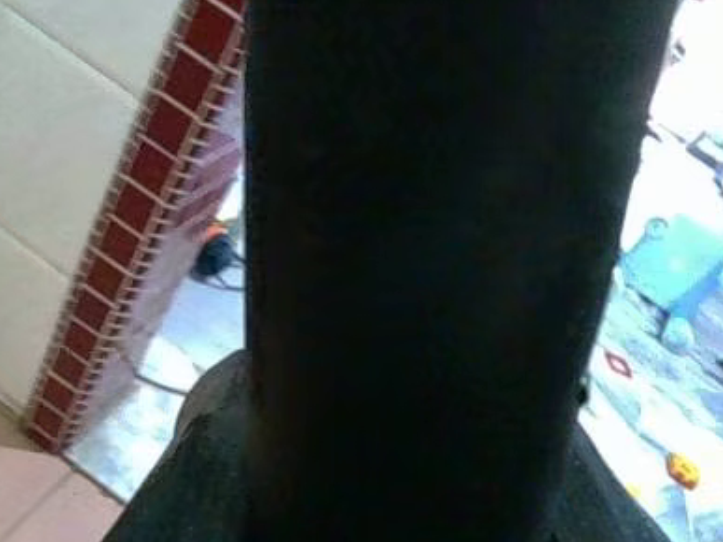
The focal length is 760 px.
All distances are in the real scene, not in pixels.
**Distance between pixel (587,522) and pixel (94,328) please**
Roughly 84.4 centimetres in a straight line.

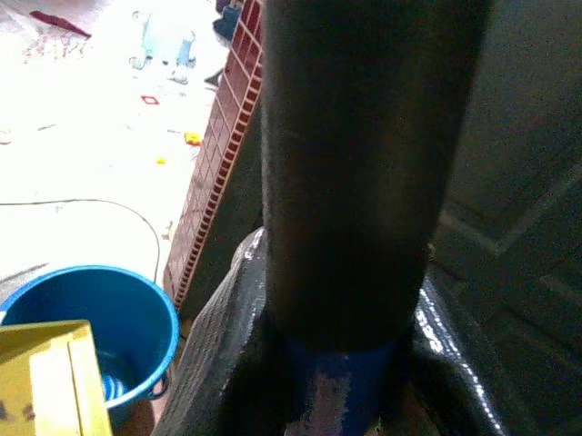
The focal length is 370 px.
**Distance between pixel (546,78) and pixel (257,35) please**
Roughly 40.1 centimetres in a straight line.

